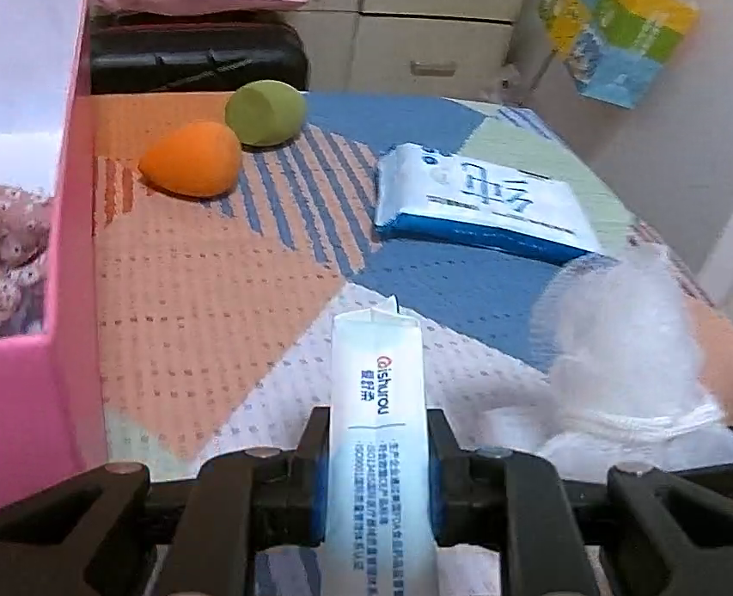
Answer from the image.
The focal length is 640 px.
closest to lens, the black suitcase located at [198, 58] or the spot at pixel [590, 144] - The black suitcase located at [198, 58]
closest to lens, the white tissue pack located at [376, 423] or the spot at pixel [49, 54] - The white tissue pack located at [376, 423]
closest to lens, the spot at pixel [653, 82] or the spot at pixel [519, 112] - The spot at pixel [519, 112]
closest to lens, the spot at pixel [626, 550] or the spot at pixel [183, 406] - The spot at pixel [626, 550]
d(the white tissue pack located at [376, 423], the black suitcase located at [198, 58]) - 0.79 metres
range the spot at pixel [626, 550] to the spot at pixel [519, 112] - 0.46 metres
range to the spot at pixel [161, 407] - 0.23 metres
d(the spot at pixel [49, 54], the spot at pixel [590, 144]) - 0.93 metres
